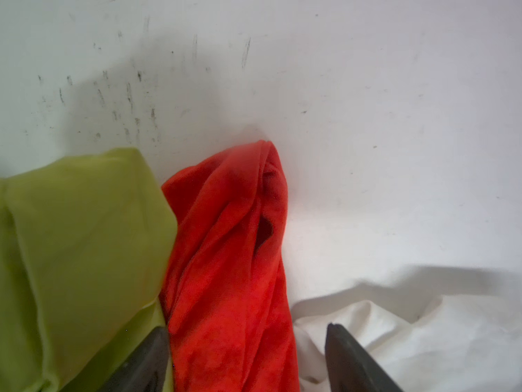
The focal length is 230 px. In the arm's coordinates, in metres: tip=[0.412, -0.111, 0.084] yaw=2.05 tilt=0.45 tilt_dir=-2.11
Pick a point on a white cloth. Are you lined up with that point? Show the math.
White cloth: at (456, 358)
Going straight down, the gripper lands at: (265, 292)
Error right in the picture ≈ 0.100 m
Error up in the picture ≈ -0.026 m
Picture right, in the arm's axes = (cos(yaw), sin(yaw)) = (cos(2.05), sin(2.05)) = (-0.461, 0.887)
Picture up, in the arm's axes = (-sin(yaw), cos(yaw)) = (-0.887, -0.461)
Move = error right × picture right + error up × picture up = 0.100 × (-0.461, 0.887) + (-0.026) × (-0.887, -0.461) = (-0.023, 0.101) m
Goal = tip + move = (0.412, -0.111) + (-0.023, 0.101) = (0.389, -0.010) m
Length of the move = √((-0.023)² + 0.101²) = 0.104 m
Lined up (within 0.02 m)? 0.104 ≥ 0.02, so no
